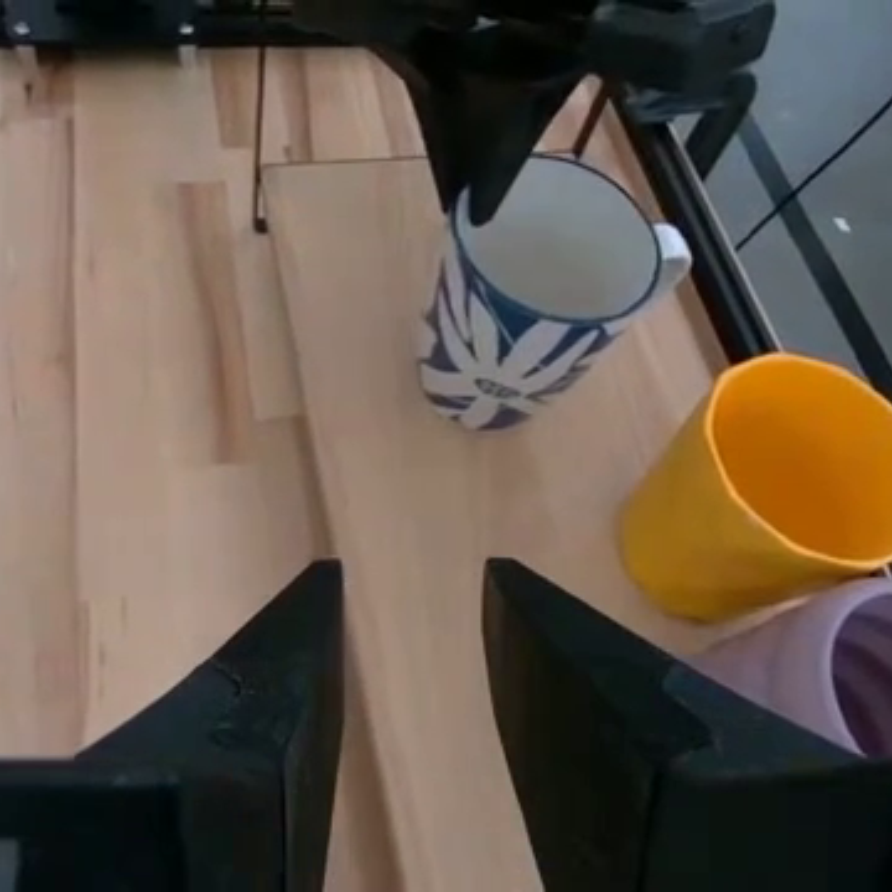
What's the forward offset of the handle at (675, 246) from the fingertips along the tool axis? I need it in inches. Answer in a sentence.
The approach-axis offset between the TCP and the handle at (675, 246) is 9.4 inches.
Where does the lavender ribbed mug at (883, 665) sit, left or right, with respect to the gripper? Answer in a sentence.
To center on the lavender ribbed mug at (883, 665), the arm must translate right.
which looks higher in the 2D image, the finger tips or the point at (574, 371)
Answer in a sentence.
The point at (574, 371) is higher in the 2D image.
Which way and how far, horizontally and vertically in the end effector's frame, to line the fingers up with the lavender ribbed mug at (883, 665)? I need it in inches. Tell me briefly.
Move 7.4 inches right and 4.8 inches down.
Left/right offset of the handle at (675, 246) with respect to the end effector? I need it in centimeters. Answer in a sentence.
The lateral shift required before the jaws line up with the handle at (675, 246) is 12.3 centimeters right.
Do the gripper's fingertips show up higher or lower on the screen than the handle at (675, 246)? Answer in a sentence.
In the photo, the gripper's fingertips appear lower than the handle at (675, 246).
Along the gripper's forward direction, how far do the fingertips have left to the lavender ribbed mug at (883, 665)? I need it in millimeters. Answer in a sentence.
Depth-wise, along the approach, the lavender ribbed mug at (883, 665) lies in front of the fingers by 153 millimeters.
